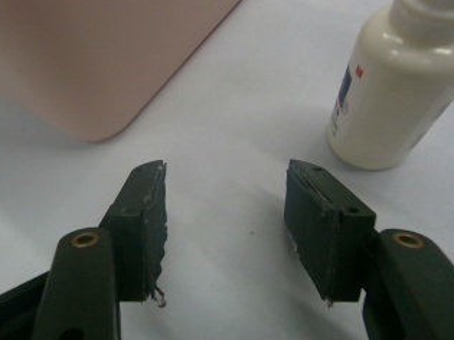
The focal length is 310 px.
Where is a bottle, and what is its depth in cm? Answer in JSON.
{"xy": [407, 81], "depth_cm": 8.2}
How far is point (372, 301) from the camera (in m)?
0.066
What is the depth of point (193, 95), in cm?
15.2
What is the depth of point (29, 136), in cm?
15.7
